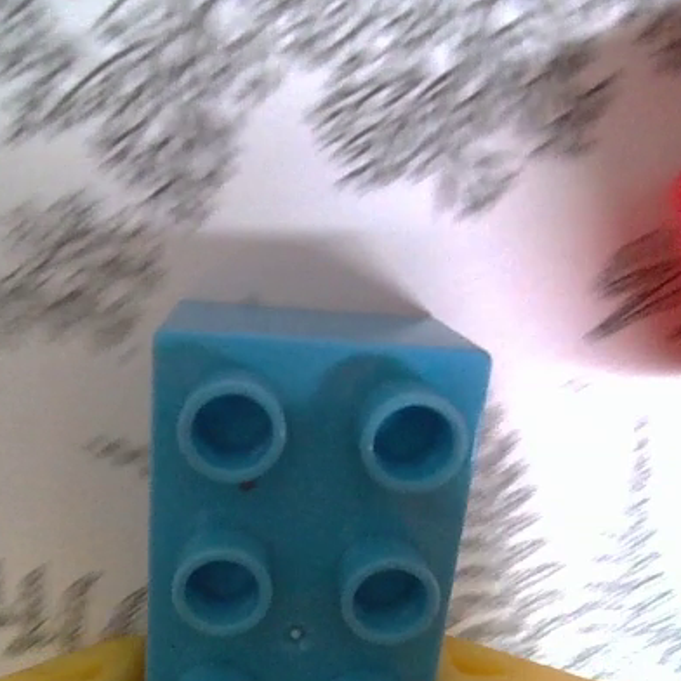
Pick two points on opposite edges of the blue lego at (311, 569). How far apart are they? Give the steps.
Actual size ≈ 3.2 cm
Edge pixels: (149, 566), (453, 573)
Size in pixels = √((453 - 149)² + (573 - 566)²) = 304 px
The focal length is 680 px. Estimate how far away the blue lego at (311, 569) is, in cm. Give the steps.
Depth = focal length · actual size / size in pixels = 680 · 3.2 / 304 = 7.2 cm
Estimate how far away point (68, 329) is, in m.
0.080
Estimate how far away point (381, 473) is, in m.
0.063
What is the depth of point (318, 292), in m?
0.080
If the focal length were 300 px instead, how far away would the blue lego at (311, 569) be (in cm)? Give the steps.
Depth = focal length · actual size / size in pixels = 300 · 3.2 / 304 = 3.2 cm
